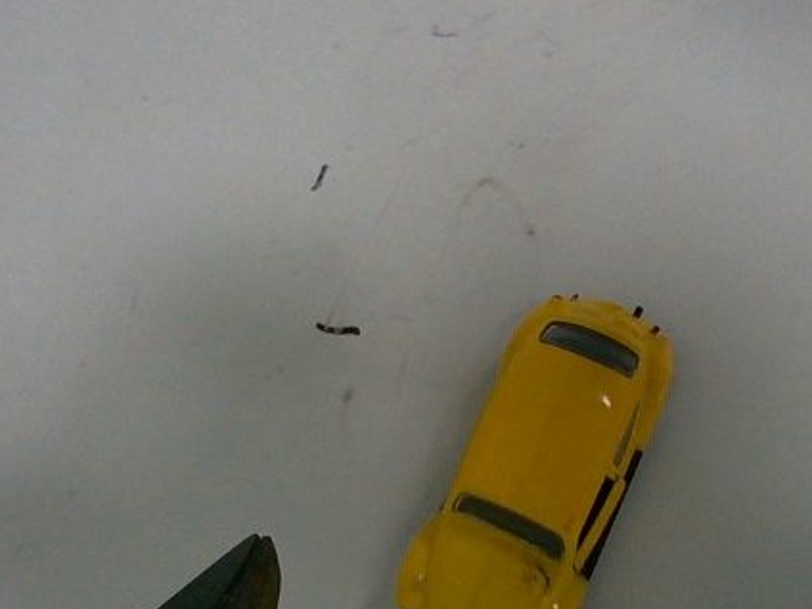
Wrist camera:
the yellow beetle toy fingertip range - 7.2 centimetres
